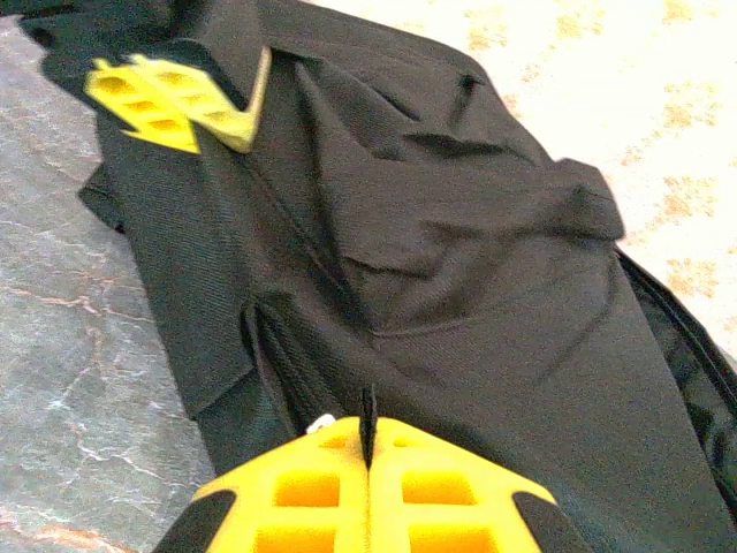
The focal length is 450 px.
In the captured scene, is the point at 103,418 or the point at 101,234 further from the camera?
the point at 101,234

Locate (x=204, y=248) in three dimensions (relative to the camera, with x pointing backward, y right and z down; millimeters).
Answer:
(-175, -66, -10)

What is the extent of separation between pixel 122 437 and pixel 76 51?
0.509 feet

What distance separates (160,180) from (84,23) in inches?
3.09

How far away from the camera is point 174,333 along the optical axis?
0.18 m

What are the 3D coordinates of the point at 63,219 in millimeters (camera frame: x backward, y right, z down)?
(-246, -171, -29)

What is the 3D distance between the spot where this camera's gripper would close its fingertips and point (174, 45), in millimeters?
119

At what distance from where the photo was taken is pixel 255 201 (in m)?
0.18

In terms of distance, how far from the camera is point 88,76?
13.8 centimetres

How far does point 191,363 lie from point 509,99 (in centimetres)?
47.4

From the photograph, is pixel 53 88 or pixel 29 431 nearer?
pixel 29 431

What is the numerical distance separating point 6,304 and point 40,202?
6.7cm

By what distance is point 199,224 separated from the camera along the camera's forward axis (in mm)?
178

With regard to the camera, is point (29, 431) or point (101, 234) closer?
point (29, 431)

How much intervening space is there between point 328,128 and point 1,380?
0.579ft

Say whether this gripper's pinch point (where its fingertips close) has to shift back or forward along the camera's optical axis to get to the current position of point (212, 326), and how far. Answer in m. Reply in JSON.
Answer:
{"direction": "forward", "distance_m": 0.078}

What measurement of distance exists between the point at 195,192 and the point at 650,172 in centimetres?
47.8

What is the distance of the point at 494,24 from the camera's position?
49.2 cm

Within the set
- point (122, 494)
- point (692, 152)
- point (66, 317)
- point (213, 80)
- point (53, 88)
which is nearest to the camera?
point (213, 80)

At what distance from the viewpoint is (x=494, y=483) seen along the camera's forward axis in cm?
6.6

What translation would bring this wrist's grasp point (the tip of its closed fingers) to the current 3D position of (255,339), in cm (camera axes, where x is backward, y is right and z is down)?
(-6.0, -4.1, -1.3)

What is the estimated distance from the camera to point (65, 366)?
0.668ft

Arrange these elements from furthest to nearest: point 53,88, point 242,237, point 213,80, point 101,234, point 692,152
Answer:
point 692,152 > point 53,88 > point 101,234 > point 242,237 > point 213,80

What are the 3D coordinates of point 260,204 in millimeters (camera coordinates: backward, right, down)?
(-180, -45, -27)

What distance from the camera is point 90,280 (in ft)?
0.76

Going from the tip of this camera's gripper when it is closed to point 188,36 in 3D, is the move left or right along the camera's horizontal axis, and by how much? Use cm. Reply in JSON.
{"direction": "left", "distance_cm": 5.2}

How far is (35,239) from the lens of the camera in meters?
0.23
